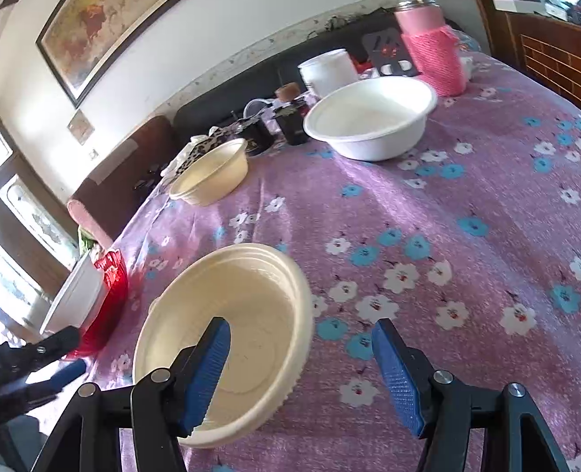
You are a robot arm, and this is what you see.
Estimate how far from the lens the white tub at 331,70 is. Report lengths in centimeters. 35.6cm
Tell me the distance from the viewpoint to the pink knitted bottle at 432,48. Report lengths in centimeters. 26.8cm
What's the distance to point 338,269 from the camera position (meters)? 0.208m
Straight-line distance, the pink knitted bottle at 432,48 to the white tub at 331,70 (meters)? 0.157m
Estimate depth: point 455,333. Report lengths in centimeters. 13.0cm
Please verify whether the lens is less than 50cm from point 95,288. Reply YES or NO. YES
